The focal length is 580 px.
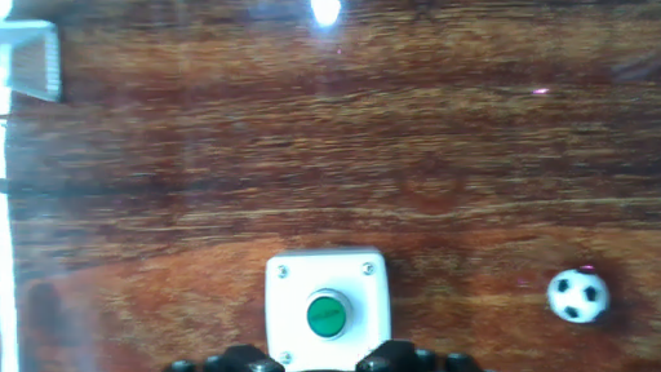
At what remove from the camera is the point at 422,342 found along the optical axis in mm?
416

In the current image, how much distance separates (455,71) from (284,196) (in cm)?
15.3

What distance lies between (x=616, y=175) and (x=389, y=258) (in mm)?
171

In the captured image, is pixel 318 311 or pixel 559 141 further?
pixel 559 141

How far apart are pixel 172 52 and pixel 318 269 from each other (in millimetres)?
203

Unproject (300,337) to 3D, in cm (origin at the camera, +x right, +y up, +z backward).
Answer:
(-1.8, -9.1, -34.8)

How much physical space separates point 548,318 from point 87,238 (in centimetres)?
33.8

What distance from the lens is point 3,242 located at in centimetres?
43.5

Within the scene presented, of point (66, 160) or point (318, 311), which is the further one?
point (66, 160)

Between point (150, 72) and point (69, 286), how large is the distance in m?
0.17

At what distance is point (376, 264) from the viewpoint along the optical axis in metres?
0.35

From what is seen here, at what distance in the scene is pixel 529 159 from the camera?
0.42 meters

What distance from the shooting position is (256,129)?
1.405 ft

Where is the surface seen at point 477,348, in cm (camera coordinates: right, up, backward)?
(10.4, -11.5, -41.4)

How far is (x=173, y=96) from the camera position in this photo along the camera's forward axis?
1.417 ft

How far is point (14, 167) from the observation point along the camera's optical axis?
436mm

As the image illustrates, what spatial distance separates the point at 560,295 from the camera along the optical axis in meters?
0.39

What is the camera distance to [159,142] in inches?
16.98

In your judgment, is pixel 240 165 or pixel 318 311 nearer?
pixel 318 311

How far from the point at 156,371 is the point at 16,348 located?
107mm

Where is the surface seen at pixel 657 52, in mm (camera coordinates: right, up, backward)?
(233, 95, -417)
